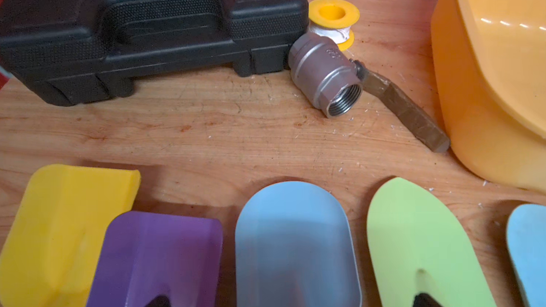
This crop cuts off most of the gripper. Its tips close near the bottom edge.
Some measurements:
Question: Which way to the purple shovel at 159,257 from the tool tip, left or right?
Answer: Left, that's it.

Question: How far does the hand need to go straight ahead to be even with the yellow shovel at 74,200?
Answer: It's 7.0 centimeters.

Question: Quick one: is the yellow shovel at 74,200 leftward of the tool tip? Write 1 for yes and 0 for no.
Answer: 1

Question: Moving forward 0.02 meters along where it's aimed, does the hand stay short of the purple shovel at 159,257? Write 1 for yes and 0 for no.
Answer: 1

